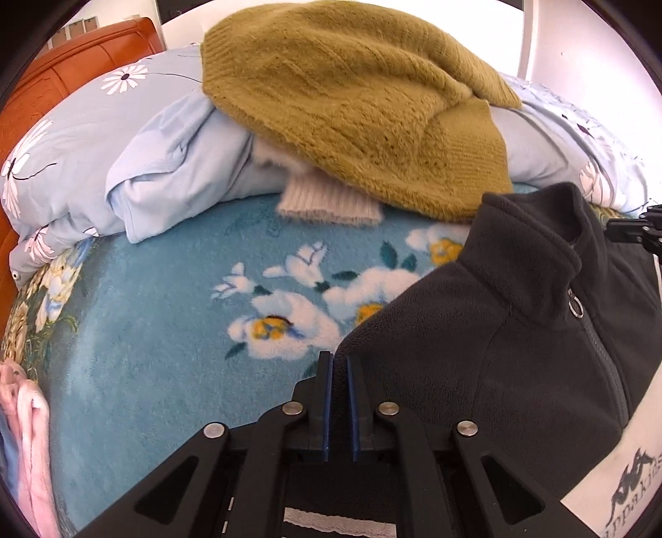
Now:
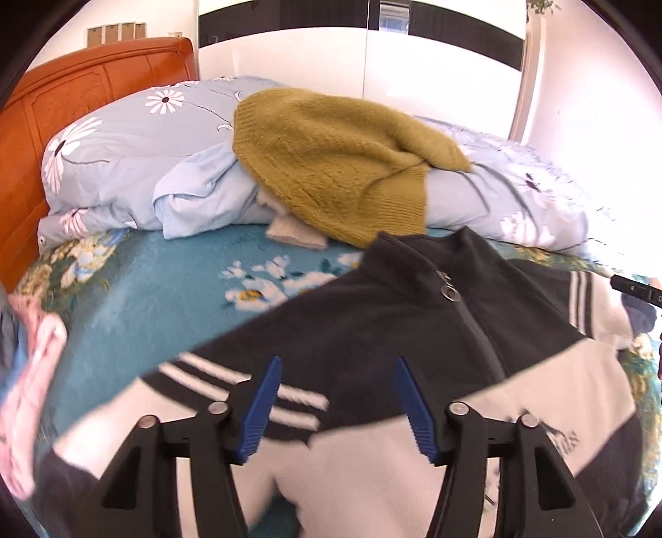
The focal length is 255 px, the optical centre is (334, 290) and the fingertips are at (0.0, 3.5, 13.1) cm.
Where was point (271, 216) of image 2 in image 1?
[281, 179]
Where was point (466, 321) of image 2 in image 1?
[596, 349]
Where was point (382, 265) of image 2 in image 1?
[501, 257]
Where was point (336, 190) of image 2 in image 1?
[389, 127]
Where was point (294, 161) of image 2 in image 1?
[307, 88]
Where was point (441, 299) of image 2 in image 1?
[568, 314]
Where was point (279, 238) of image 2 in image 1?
[300, 214]
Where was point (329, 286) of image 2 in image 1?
[419, 299]
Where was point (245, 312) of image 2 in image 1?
[267, 362]
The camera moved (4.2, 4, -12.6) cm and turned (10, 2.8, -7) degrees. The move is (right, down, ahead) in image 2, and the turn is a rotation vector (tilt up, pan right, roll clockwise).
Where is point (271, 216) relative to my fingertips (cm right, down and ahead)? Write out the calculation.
Match in image 1: (281, 179)
Lens distortion: too large to triangulate
Depth ≈ 34.3 cm
Right of the camera ≈ -9.0 cm
Down from the camera ≈ -10.6 cm
Offset = (right, down, depth) − fingertips = (-9.0, -10.6, 34.3) − (0.0, 3.5, 13.1) = (-9.0, -14.1, 21.2) cm
Between the fingers? no
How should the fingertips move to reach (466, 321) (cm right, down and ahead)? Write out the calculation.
Match in image 1: (596, 349)
Lens distortion: too large to triangulate
Depth ≈ 23.5 cm
Right of the camera ≈ 13.4 cm
Down from the camera ≈ 3.2 cm
Offset = (right, down, depth) − fingertips = (13.4, 3.2, 23.5) − (0.0, 3.5, 13.1) = (13.4, -0.3, 10.4) cm
Between the fingers? no
